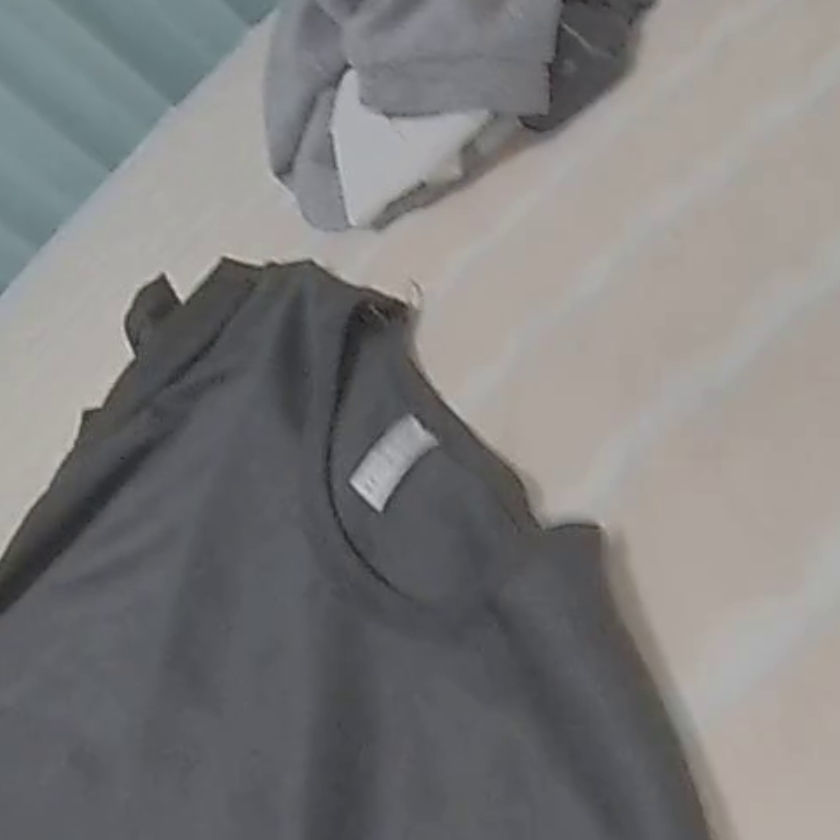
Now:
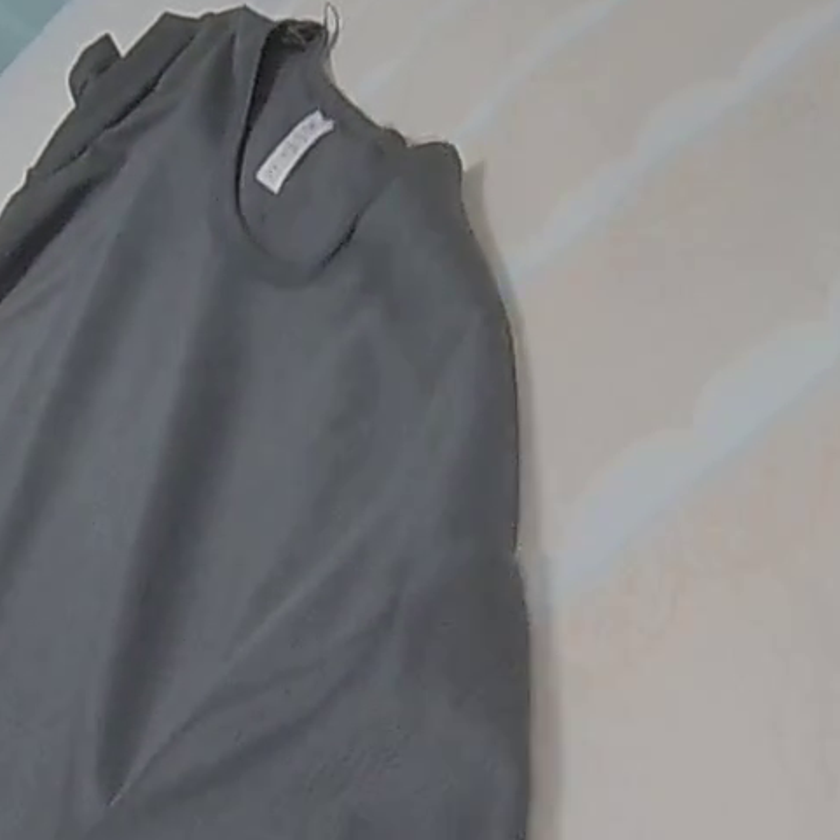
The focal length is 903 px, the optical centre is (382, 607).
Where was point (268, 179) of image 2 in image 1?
[366, 490]
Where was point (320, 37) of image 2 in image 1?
[402, 315]
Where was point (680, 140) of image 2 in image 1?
out of view
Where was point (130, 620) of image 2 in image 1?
out of view
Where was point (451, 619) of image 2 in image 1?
out of view
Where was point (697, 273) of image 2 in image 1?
out of view
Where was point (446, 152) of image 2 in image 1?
[576, 522]
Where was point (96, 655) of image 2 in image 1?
out of view
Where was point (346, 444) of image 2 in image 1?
out of view
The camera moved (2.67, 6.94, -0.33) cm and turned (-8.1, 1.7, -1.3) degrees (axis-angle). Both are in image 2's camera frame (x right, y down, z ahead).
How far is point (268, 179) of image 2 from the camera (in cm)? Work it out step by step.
Same point in image 1: (366, 490)
Lens distortion: too large to triangulate
Depth ≈ 30.1 cm
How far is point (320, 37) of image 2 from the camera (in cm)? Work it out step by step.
Same point in image 1: (402, 315)
Lens distortion: too large to triangulate
Depth ≈ 33.5 cm
